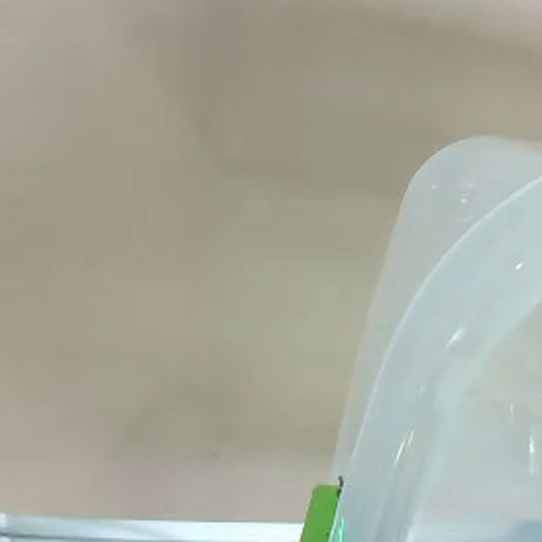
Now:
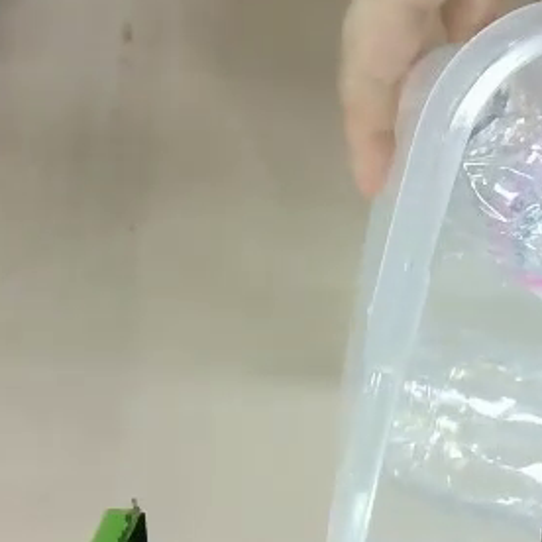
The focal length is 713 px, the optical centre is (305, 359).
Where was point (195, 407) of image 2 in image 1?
[64, 96]
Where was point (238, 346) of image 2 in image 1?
[118, 6]
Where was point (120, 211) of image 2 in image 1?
out of view
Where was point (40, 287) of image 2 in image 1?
out of view
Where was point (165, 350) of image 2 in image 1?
[26, 14]
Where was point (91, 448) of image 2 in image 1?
out of view
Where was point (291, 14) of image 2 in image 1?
out of view
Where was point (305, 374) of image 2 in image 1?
[208, 47]
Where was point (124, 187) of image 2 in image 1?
out of view
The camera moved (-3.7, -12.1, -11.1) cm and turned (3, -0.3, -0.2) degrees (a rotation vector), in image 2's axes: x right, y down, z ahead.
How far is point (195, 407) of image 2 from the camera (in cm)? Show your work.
In image 1: (64, 96)
Lens distortion: too large to triangulate
Depth by eye: about 38.6 cm
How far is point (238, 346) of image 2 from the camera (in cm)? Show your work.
In image 1: (118, 6)
Lens distortion: too large to triangulate
Depth by eye: about 37.1 cm
